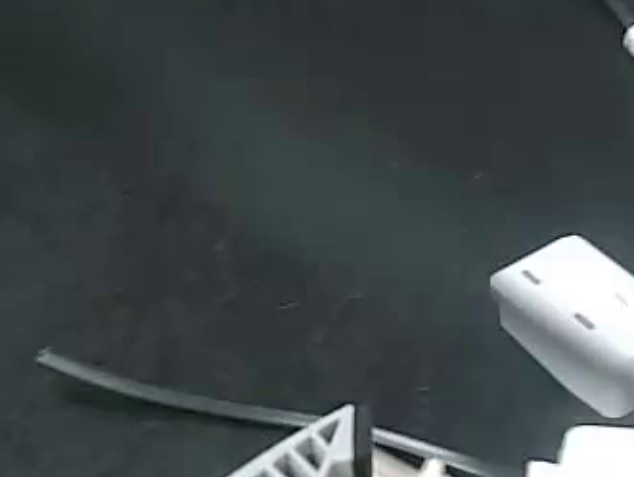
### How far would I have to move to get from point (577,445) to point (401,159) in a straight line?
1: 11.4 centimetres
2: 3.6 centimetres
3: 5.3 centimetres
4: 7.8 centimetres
1

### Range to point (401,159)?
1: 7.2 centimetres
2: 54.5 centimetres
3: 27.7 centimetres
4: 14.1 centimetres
3

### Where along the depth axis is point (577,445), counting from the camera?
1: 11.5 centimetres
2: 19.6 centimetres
2

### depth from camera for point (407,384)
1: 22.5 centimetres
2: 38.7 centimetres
1

